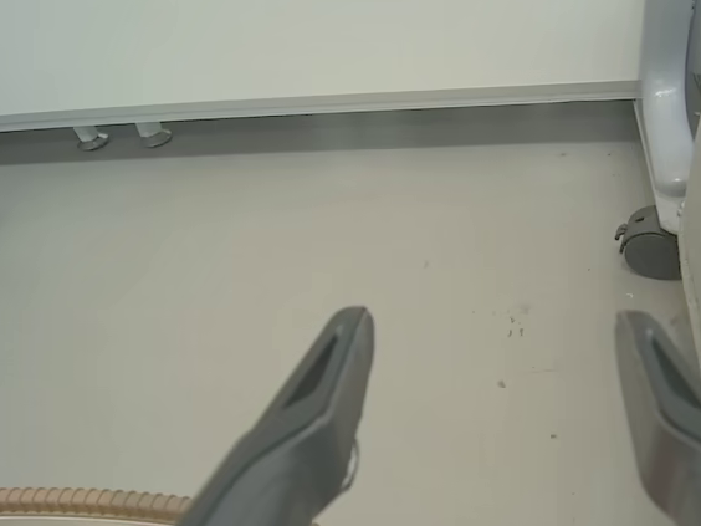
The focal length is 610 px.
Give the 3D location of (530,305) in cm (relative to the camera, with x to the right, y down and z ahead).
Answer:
(14.8, 3.6, 49.1)

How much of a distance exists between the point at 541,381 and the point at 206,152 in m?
0.51

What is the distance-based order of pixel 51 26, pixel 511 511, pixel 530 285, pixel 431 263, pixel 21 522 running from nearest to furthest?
pixel 21 522 < pixel 511 511 < pixel 530 285 < pixel 431 263 < pixel 51 26

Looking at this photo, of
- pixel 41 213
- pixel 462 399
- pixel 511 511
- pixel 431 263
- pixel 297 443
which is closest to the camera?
pixel 297 443

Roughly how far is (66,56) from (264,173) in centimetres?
22.8

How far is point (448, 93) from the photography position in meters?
0.62

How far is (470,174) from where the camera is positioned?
0.63m

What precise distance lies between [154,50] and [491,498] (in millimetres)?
544

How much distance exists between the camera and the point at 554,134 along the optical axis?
64.4cm

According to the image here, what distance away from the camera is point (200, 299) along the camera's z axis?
597 millimetres

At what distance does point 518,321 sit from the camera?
1.578 feet

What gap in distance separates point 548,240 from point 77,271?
1.542ft

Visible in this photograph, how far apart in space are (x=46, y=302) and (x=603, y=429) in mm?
530

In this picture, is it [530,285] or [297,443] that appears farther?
[530,285]

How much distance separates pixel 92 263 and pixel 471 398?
428mm

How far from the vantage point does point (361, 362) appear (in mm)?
100

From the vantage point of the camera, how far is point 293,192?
681mm

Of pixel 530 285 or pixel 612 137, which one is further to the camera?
pixel 612 137

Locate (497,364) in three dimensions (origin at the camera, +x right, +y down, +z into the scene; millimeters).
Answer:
(113, 79, 459)

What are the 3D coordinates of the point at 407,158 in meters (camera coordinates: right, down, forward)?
(0.063, -0.115, 0.677)

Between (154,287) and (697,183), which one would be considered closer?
(697,183)

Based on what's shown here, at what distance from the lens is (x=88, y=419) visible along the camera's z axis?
0.53 metres

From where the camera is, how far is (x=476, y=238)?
561 millimetres
